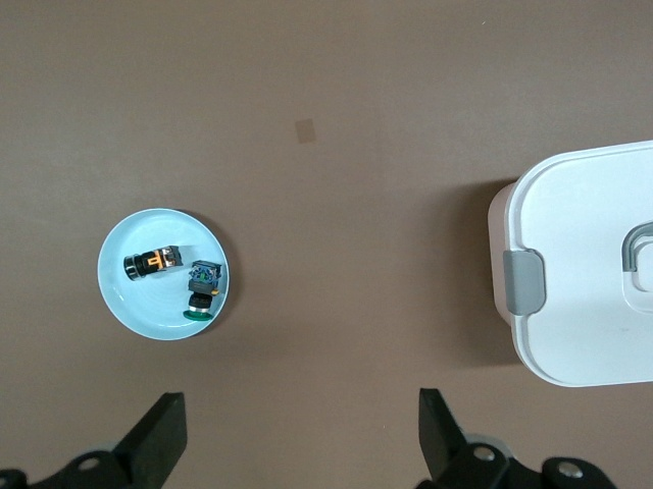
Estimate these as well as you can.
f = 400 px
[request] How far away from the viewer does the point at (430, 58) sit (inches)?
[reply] about 20.1 in
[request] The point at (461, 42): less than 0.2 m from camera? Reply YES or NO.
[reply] NO
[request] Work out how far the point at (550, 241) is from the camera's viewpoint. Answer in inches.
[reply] about 14.9 in
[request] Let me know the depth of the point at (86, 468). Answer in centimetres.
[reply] about 10.1 cm
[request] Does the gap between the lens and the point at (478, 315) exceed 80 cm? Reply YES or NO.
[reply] NO
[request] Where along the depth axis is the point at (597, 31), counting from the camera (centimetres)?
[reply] about 49.5 cm
